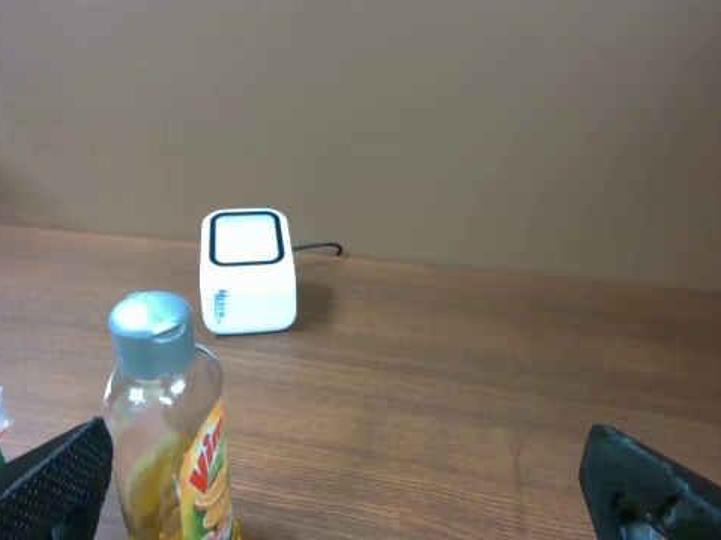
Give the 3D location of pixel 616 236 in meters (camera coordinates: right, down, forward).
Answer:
(0.306, -0.040, 0.589)

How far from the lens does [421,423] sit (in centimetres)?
37.0

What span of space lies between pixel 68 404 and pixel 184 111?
0.375m

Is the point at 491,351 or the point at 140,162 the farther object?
the point at 140,162

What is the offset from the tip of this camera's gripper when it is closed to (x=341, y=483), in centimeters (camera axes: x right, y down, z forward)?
(-0.9, 10.5, 22.2)

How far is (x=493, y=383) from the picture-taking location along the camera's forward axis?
420 millimetres

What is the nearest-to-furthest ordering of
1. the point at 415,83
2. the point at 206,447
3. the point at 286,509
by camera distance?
the point at 206,447 < the point at 286,509 < the point at 415,83

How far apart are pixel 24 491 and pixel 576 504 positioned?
1.075 ft

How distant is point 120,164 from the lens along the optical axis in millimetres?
637

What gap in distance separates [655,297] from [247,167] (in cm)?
51.9

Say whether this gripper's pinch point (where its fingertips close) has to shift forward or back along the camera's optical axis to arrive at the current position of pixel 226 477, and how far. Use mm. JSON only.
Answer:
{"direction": "forward", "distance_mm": 138}

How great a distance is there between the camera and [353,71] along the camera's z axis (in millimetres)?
547

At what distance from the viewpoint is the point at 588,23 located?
1.627 ft

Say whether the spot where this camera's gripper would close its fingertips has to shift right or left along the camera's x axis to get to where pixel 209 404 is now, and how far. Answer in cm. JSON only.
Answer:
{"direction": "left", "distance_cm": 6.3}

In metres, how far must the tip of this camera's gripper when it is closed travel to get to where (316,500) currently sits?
0.238

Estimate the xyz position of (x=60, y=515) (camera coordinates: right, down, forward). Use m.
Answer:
(-0.050, 0.041, 0.079)

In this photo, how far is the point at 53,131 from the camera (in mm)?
630

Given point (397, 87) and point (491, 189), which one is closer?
point (397, 87)

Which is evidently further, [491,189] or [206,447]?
[491,189]

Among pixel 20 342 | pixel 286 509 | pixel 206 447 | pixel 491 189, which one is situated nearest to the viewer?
pixel 206 447

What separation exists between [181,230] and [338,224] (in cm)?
22.3

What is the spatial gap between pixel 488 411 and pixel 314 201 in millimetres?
348

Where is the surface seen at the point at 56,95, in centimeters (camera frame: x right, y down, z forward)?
(-39.0, -22.4, 60.7)

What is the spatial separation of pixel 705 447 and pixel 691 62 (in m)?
0.377

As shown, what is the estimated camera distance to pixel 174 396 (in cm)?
19.5

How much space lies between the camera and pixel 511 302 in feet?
1.810

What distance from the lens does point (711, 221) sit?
0.566m
